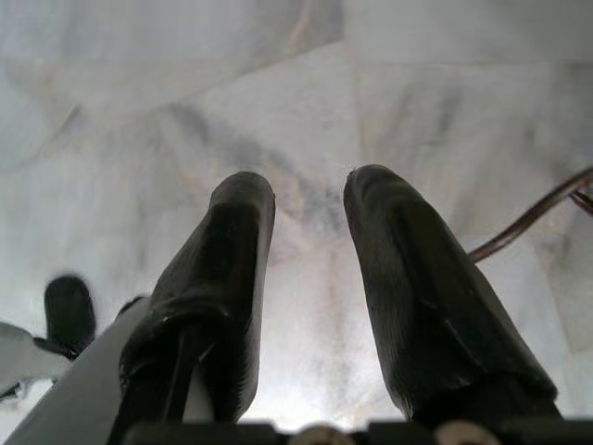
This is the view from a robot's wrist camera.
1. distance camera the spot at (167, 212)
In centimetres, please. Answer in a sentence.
Seen from the camera, the spot at (167, 212) lies at a depth of 62.2 centimetres.
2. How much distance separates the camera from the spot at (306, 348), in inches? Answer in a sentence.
Along the camera's viewing axis, the spot at (306, 348) is 25.4 inches out.
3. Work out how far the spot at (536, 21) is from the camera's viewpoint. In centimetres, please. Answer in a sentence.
The range from the camera to the spot at (536, 21) is 87.4 centimetres.
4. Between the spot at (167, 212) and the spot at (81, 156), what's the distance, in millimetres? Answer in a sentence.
The segment joining the spot at (167, 212) and the spot at (81, 156) has a length of 164 millimetres.
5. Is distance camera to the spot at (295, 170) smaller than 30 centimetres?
No.
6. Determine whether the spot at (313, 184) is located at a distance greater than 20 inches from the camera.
Yes.
